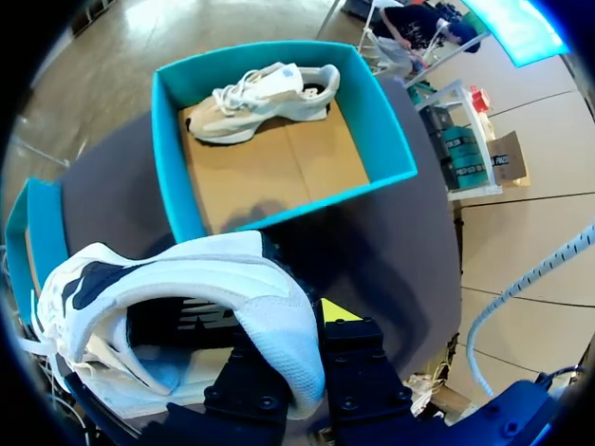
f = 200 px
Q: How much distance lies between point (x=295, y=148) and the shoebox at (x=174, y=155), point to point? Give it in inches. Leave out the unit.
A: 9.0
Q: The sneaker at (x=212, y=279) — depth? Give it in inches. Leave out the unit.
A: 2.8
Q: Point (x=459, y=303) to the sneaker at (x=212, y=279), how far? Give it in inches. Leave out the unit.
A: 32.8
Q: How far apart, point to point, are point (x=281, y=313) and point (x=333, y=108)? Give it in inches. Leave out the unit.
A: 18.1
